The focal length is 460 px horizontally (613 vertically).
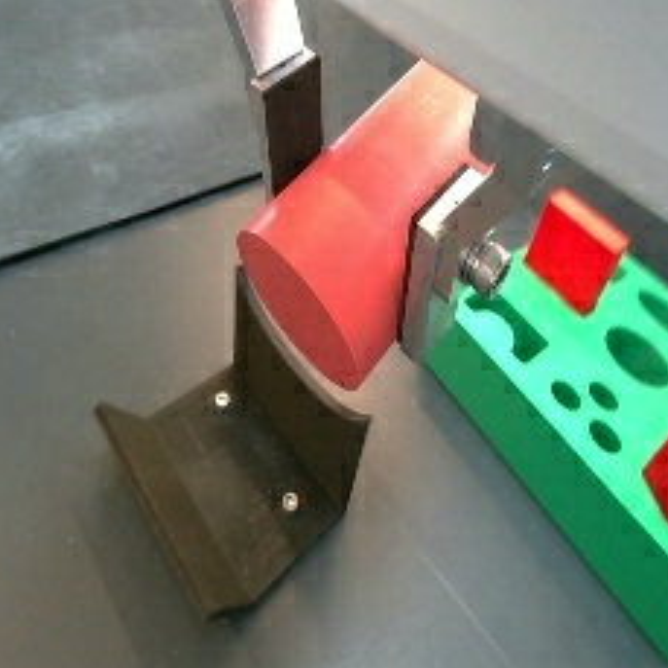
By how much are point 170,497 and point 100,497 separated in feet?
0.17

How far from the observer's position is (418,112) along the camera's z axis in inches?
5.83

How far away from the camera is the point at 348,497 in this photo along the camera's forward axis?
0.29 meters

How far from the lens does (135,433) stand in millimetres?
276

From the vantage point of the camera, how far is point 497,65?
0.07 metres

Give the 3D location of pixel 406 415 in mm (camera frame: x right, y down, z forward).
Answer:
(57, 48, 353)

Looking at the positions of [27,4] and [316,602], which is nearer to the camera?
[316,602]

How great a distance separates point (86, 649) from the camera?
22.8 centimetres

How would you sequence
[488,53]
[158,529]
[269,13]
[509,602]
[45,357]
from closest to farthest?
[488,53] < [269,13] < [158,529] < [509,602] < [45,357]

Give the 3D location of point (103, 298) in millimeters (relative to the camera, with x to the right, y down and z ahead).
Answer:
(-186, -21, 365)

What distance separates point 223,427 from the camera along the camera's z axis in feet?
1.01

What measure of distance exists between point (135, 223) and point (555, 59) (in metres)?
0.42

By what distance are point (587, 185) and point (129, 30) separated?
1.658ft

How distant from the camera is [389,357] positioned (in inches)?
15.19

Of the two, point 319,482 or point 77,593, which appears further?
point 319,482

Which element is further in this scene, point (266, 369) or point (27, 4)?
point (27, 4)

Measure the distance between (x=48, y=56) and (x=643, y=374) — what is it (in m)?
0.55

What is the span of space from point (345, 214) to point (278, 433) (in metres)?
0.20

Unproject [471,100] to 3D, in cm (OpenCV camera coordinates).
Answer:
(4.5, -5.8, 15.1)

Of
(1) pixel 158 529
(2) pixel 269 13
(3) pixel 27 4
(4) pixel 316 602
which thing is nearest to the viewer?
(2) pixel 269 13

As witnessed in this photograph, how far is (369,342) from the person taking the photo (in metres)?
0.13

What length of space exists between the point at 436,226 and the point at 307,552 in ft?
0.68

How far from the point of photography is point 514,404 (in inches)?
12.78
